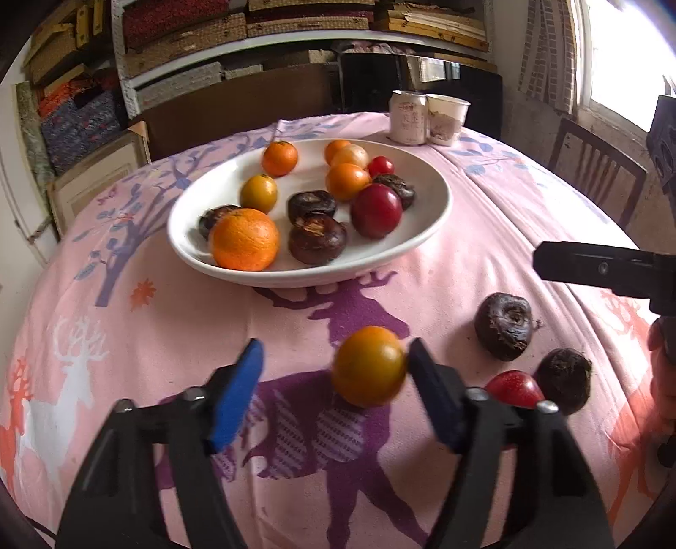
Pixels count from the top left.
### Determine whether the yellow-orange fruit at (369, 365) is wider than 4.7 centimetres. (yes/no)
No.

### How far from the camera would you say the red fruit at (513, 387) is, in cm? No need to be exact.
9 centimetres.

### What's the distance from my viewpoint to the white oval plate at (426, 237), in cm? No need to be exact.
15 centimetres.

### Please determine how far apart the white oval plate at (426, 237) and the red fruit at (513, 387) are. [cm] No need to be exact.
10 centimetres.

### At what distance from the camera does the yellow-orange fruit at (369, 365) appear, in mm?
100 millimetres.

